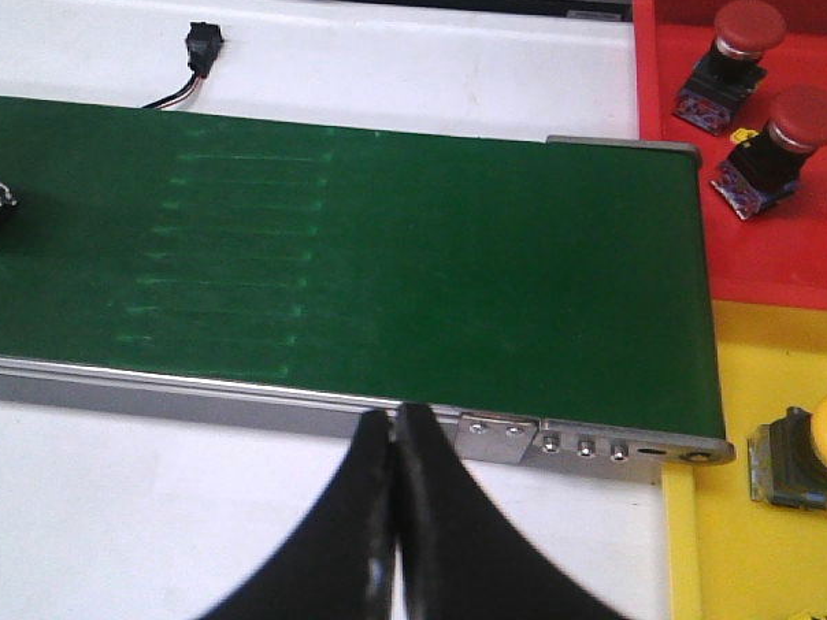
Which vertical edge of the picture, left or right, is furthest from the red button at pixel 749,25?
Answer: Left
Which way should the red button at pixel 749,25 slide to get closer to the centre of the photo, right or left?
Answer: Left
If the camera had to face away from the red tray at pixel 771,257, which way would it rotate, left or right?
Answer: Left
